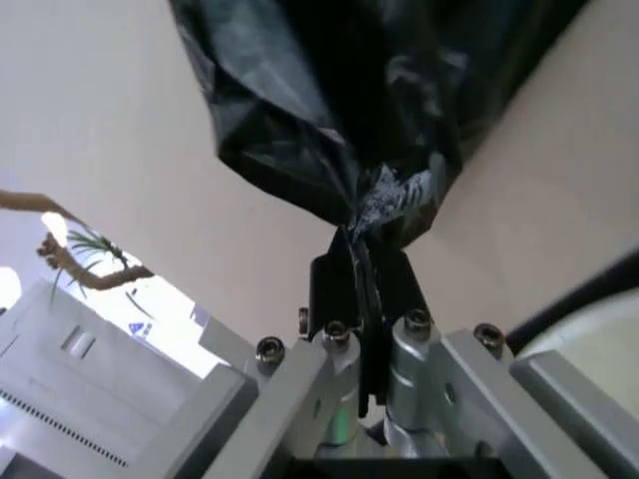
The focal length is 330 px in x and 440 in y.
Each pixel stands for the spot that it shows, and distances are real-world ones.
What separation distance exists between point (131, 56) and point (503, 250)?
56.6 centimetres

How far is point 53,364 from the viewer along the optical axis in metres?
1.058

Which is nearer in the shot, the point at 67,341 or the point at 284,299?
the point at 284,299

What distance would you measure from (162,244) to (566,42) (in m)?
0.663

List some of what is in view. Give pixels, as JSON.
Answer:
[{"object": "glossy bag", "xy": [329, 150]}]

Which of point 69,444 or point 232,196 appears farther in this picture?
point 69,444

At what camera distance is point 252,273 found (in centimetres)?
62.2

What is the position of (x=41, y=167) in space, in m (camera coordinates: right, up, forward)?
(-0.527, 0.107, 0.616)

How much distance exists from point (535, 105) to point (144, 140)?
0.550 meters

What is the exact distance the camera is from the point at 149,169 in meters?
0.556

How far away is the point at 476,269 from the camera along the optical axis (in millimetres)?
488

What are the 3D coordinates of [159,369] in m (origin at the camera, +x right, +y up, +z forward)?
(-0.600, -0.364, 1.231)

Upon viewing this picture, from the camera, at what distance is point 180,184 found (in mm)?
555

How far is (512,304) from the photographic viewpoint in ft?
1.638

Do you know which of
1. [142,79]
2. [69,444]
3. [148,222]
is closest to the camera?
[142,79]

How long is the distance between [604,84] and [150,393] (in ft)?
4.431

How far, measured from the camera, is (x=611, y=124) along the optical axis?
0.350m

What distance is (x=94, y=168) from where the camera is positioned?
0.584 metres
